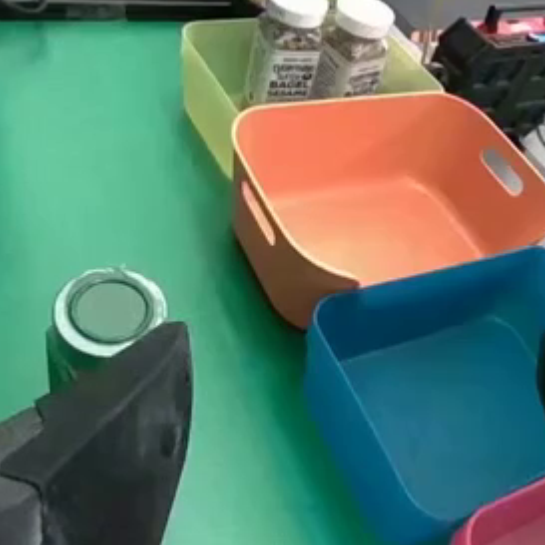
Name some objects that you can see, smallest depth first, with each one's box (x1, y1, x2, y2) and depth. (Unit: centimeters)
green can: [46, 268, 168, 391], 25.5 cm
green plastic bin: [182, 18, 441, 178], 51.6 cm

